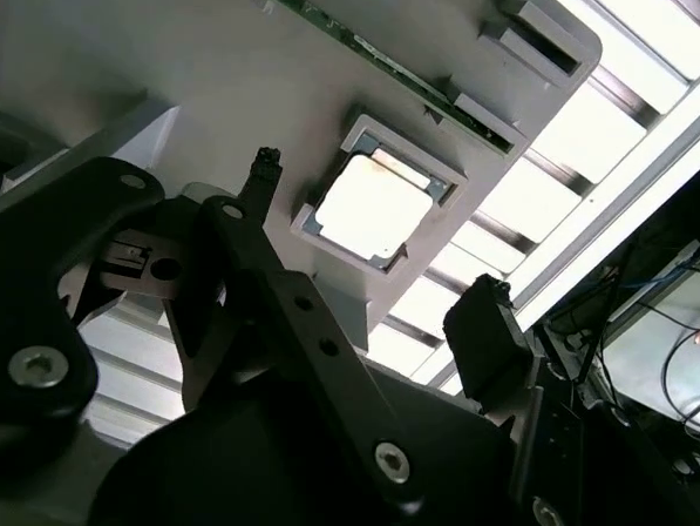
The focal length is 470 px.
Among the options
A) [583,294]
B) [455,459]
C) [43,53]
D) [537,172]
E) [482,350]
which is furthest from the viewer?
[583,294]

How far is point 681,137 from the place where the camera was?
0.709 ft

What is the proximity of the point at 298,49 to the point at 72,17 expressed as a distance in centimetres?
9.0

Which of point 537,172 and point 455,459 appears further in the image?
point 537,172

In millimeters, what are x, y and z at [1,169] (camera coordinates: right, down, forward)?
(-153, -41, 199)

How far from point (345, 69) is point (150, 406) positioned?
25.4cm

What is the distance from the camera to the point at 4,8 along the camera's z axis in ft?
0.590

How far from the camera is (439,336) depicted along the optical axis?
0.281m

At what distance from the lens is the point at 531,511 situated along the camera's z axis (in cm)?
6.7

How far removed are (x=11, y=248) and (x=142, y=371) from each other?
25.3 cm

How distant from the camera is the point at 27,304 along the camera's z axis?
62 millimetres

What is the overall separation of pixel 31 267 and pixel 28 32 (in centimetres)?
17.0

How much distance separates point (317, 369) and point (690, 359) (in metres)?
1.535

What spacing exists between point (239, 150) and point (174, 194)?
0.041m

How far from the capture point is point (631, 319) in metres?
1.186

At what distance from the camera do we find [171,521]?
0.169 ft

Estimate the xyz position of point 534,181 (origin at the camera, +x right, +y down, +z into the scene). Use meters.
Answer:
(0.089, -0.040, 0.227)

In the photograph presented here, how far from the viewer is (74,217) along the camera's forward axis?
0.081 meters

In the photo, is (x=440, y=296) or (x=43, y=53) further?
(x=440, y=296)

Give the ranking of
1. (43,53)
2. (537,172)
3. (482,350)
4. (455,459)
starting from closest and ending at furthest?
(455,459) < (482,350) < (43,53) < (537,172)

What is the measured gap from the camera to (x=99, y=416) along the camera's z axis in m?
0.320

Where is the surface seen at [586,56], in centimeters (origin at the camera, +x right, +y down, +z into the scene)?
(8.5, -7.4, 16.8)
